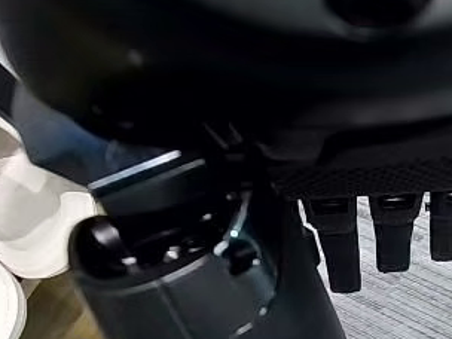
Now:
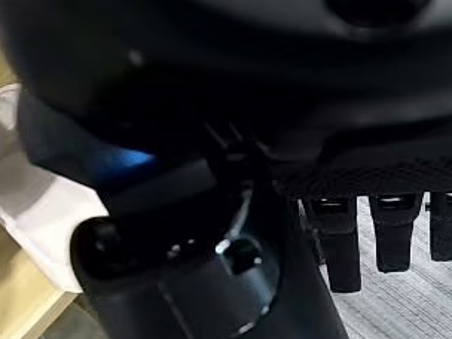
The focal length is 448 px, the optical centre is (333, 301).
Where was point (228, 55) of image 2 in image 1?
on the gripper
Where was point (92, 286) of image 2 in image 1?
on the gripper
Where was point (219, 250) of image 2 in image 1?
on the gripper
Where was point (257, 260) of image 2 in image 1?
on the gripper
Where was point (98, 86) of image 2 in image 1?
on the gripper
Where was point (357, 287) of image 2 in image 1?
on the gripper
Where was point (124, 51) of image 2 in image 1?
on the gripper
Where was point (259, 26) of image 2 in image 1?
on the gripper
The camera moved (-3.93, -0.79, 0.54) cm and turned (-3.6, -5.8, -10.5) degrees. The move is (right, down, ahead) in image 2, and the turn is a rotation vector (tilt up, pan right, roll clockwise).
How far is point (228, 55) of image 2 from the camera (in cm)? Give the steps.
Same point in image 1: it moves with the camera, so can't triangulate
Depth ≈ 4.4 cm
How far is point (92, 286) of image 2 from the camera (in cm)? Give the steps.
Same point in image 1: it moves with the camera, so can't triangulate
Depth ≈ 5.5 cm
